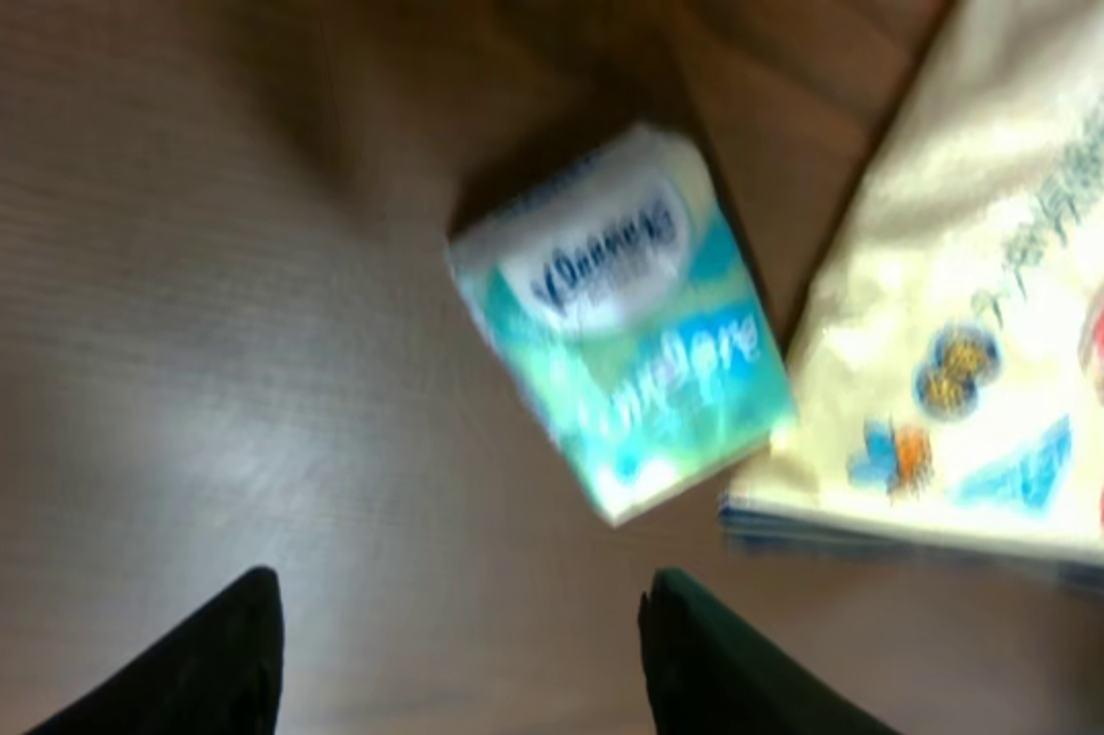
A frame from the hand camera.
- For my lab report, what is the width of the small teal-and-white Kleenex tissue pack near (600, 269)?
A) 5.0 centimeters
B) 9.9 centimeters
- A
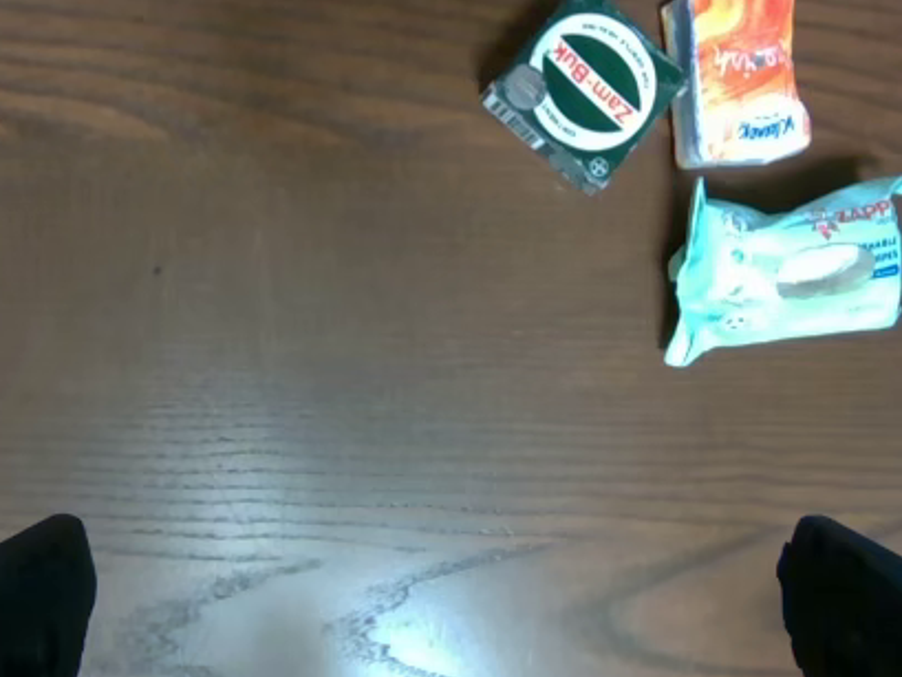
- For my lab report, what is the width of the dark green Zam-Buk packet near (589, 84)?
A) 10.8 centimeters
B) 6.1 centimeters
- B
